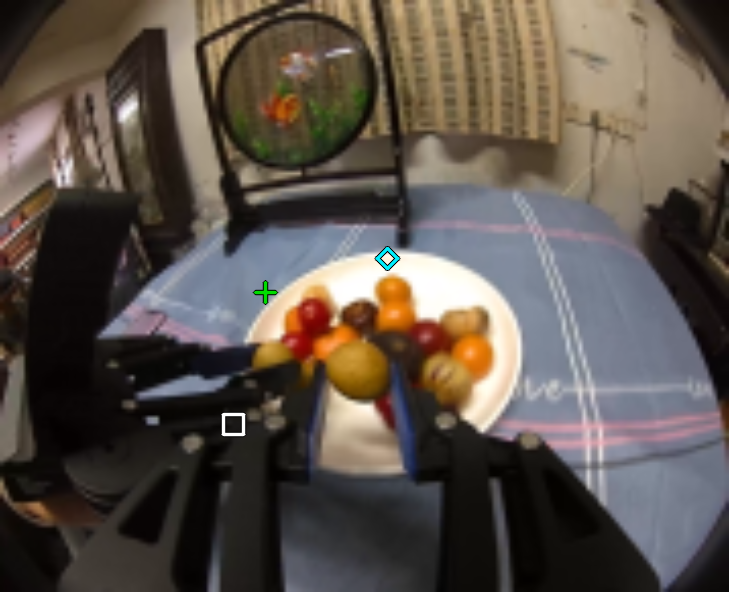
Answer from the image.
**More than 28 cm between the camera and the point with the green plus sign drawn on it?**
yes

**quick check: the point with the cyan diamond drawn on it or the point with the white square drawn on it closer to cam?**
The point with the white square drawn on it is the nearer one.

